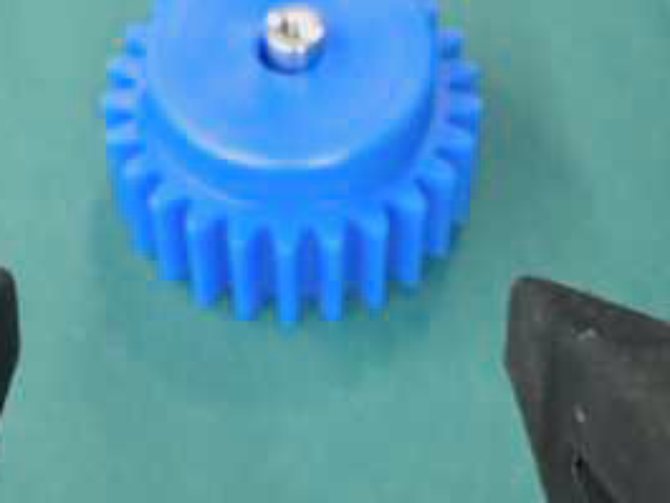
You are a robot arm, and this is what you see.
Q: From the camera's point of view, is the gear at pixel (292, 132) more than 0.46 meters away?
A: Nope.
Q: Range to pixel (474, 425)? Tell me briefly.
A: From the viewpoint of this photo, pixel (474, 425) is 0.335 meters away.
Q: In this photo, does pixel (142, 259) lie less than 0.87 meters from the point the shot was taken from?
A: Yep.
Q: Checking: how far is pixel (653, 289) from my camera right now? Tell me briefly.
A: The camera is separated from pixel (653, 289) by 0.353 meters.
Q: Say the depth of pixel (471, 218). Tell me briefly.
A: The distance between the lens and pixel (471, 218) is 0.362 meters.
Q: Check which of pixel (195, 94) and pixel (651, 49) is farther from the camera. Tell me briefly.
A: Of pixel (195, 94) and pixel (651, 49), the more distant from the viewpoint is pixel (651, 49).
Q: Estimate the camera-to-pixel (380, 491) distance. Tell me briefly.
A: The z-distance from the camera to pixel (380, 491) is 0.327 meters.
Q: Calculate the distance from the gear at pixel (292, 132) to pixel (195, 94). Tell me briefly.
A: The gear at pixel (292, 132) and pixel (195, 94) sit about 0.021 meters from each other.
